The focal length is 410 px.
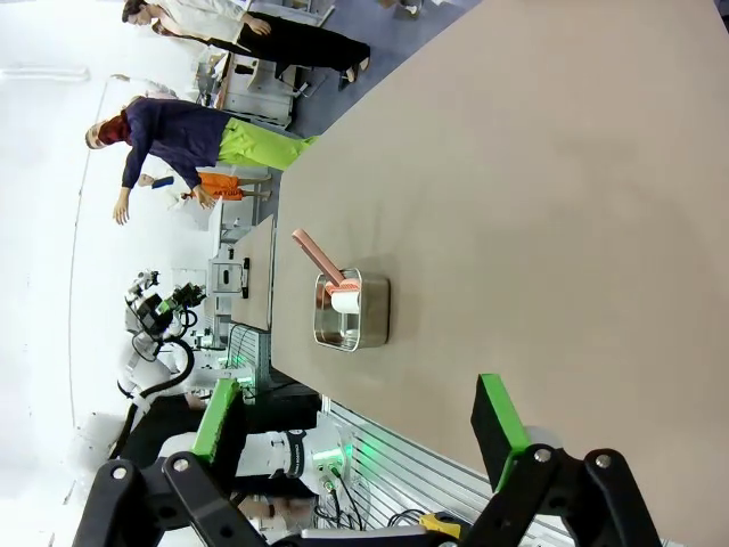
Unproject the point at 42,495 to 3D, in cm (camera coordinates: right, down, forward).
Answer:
(-369.2, 245.0, 321.8)

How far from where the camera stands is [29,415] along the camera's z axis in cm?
345.3

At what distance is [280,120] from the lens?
12.559 feet

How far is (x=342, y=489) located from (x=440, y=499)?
391 mm

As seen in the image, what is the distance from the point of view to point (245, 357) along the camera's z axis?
7.411 feet

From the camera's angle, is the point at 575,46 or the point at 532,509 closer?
the point at 532,509

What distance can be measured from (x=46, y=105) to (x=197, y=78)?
2.15 m

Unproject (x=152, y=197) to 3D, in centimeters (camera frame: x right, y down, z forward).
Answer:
(-240.4, -93.6, 419.0)

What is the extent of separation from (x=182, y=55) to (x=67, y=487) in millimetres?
5252

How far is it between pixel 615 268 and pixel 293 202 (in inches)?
36.08

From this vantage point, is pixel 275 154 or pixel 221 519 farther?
pixel 275 154

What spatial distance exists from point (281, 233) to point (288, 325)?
284mm

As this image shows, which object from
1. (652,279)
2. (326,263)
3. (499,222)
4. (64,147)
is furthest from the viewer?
(64,147)

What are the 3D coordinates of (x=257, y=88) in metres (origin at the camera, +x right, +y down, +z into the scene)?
(-1.030, -1.844, 3.595)

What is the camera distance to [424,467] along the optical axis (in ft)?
2.46

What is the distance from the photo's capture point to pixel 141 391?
0.95 m

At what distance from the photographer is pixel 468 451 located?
444 millimetres

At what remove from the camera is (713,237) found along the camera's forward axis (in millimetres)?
226

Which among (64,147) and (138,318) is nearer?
(138,318)

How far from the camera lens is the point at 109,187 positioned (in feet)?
13.06

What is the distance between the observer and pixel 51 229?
365.8 centimetres

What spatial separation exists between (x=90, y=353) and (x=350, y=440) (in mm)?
4172

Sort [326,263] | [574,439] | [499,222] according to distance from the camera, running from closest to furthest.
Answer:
[574,439], [499,222], [326,263]
